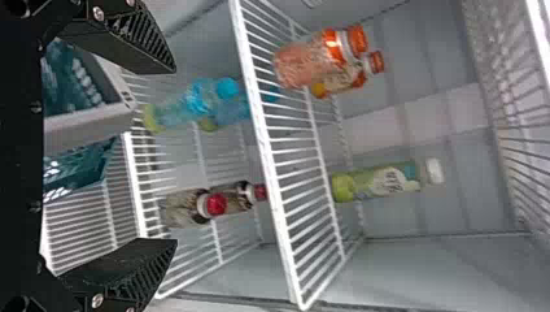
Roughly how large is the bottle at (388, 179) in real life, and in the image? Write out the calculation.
Real size ≈ 17.1 cm
Edges: (333, 190), (441, 170)
Size in pixels = sqrt((441 - 333)^2 + (190 - 170)^2) = 110 px
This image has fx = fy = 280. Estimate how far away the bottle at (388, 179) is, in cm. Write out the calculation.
Depth = focal length * real size / size in pixels = 280 * 17.1 / 110 = 43.5 cm
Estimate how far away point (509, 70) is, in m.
0.34
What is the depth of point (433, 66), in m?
0.56
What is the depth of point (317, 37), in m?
0.38
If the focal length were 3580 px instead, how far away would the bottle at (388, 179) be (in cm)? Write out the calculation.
Depth = focal length * real size / size in pixels = 3580 * 17.1 / 110 = 556.5 cm
